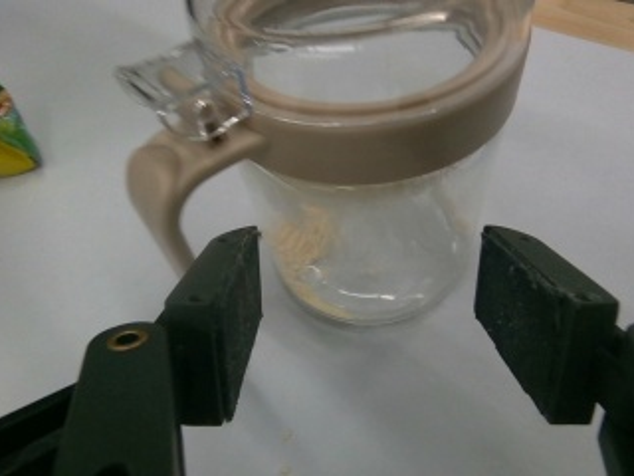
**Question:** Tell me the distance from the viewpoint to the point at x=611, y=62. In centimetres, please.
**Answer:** 22.6 centimetres

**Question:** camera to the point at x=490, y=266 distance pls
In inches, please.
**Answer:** 3.5 inches

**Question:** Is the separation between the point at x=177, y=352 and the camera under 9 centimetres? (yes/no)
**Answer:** Yes

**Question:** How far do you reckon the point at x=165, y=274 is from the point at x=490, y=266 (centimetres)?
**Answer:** 14.0 centimetres

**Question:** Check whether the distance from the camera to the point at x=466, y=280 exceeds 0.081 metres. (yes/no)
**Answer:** Yes

